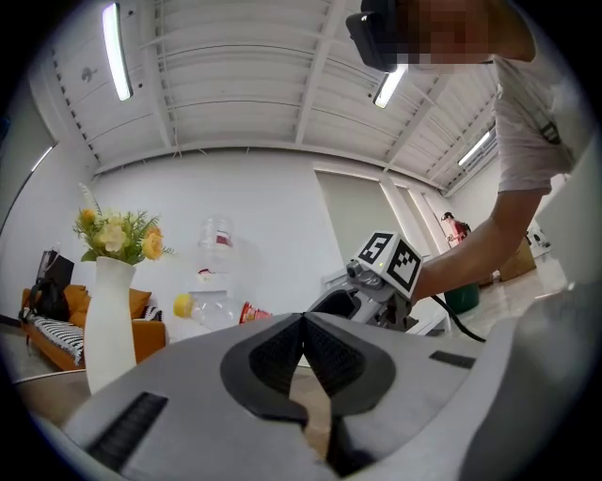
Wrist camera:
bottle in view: yes
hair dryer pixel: not in view
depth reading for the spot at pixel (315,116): 1.75 m
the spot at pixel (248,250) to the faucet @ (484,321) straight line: not in view
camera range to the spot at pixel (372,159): 2.37 m
